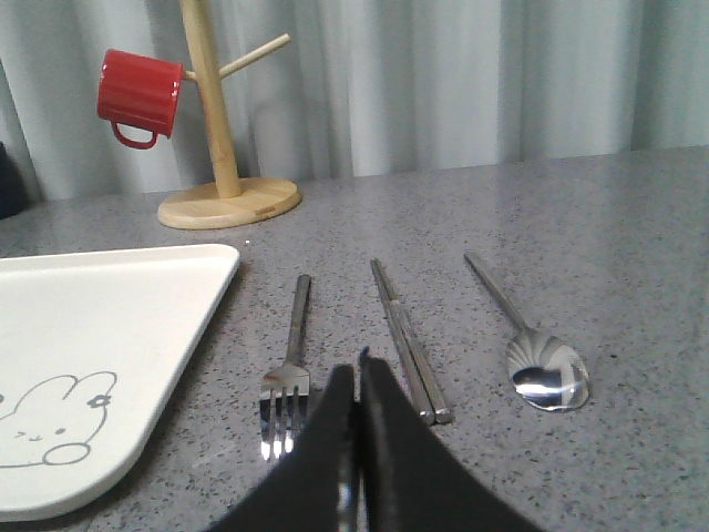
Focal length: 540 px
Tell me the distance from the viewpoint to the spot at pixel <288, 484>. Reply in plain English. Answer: Somewhere near 71 mm.
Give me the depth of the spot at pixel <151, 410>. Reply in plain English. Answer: Approximately 250 mm.
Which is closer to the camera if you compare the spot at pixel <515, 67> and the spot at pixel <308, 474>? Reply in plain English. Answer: The closer one is the spot at pixel <308, 474>.
